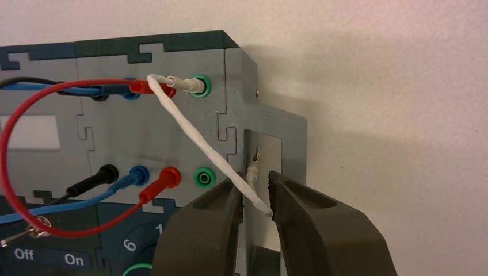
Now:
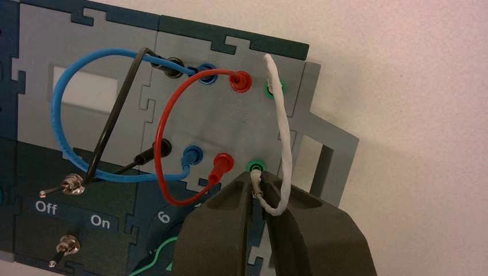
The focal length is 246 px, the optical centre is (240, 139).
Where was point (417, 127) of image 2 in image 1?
[403, 92]
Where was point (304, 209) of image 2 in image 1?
on the gripper
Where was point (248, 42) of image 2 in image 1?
[161, 45]
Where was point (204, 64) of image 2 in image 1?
[124, 79]
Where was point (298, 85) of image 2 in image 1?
[224, 77]
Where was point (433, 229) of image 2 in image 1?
[456, 205]
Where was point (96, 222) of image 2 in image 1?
[70, 261]
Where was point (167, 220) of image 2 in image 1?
[133, 248]
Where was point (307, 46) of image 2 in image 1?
[223, 32]
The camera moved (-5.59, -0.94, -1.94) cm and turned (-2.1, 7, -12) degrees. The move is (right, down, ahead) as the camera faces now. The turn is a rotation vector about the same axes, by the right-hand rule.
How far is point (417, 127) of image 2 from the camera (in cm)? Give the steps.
Match in image 1: (403, 92)
Lens distortion: small
Without the rotation = (403, 92) rotated by (2.1, -7, 12) degrees = (370, 116)
Disparity in x = 370 − 417 = -47 px
Pixels from centre = 370 − 240 = 130 px
Depth = (focal length × move right − pixels from centre × move ahead) / disparity = (246 × (-5.59) − 130 × (-1.94)) / (-47) = (-1375.14 − (-252.2)) / (-47) = -1122.94 / (-47) = 23.9 cm
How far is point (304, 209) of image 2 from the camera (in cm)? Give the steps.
Match in image 1: it moves with the camera, so can't triangulate
Depth by eye ≈ 8.7 cm
